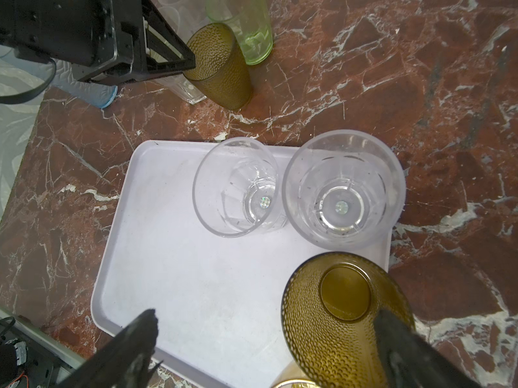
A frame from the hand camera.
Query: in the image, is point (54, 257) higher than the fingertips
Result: Yes.
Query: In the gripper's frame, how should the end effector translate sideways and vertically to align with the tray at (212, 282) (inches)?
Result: You'd move 2.4in left and 5.1in down.
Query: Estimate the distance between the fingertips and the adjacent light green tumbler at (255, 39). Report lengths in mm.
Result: 310mm, roughly.
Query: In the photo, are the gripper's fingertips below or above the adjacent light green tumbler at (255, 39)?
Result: In the photo, the gripper's fingertips are below the adjacent light green tumbler at (255, 39).
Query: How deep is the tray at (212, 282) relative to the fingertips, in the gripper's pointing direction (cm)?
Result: 14.1cm more.
